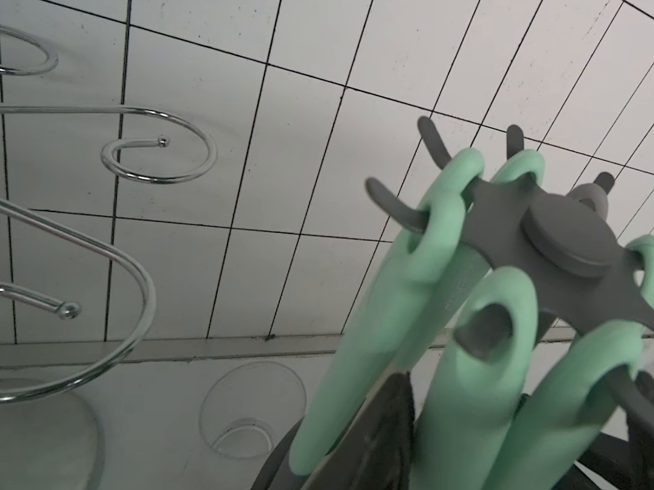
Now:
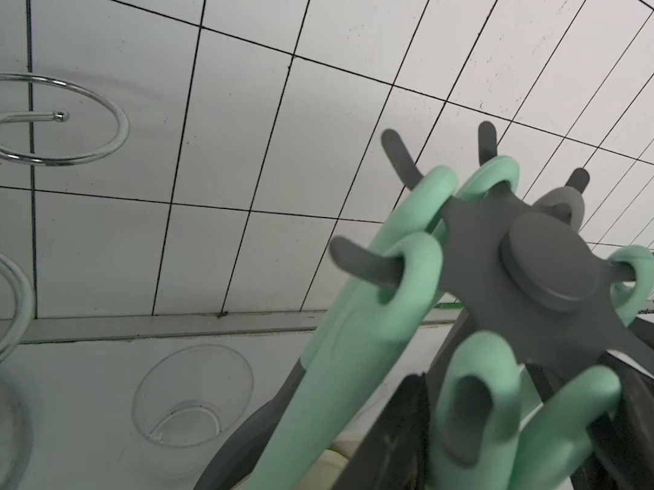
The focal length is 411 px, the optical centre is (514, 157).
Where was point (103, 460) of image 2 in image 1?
[169, 473]
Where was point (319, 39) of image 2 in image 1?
[369, 71]
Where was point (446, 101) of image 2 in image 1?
[481, 125]
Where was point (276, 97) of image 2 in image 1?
[328, 126]
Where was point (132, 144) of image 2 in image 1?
[200, 172]
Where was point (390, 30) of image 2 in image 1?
[431, 60]
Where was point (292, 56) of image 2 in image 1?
[345, 87]
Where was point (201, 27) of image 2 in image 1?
[267, 64]
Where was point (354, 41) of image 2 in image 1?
[399, 71]
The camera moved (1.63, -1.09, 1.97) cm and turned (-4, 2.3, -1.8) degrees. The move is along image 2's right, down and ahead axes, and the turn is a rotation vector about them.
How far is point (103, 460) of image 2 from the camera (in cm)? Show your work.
Same point in image 1: (169, 473)
Lens distortion: small, but non-square pixels can throw off triangulation
Depth by eye ~ 31.0 cm
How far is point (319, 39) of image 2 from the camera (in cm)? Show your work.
Same point in image 1: (369, 71)
Lens distortion: small, but non-square pixels can throw off triangulation
Depth by eye ~ 32.5 cm
